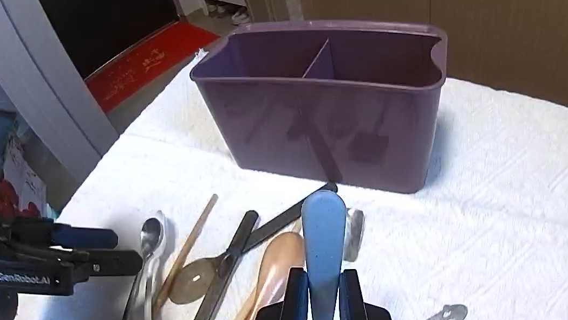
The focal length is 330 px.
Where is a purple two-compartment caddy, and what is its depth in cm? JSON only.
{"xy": [314, 100], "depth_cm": 21.6}
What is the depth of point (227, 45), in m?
0.269
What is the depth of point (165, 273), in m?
0.257
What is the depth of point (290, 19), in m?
1.030
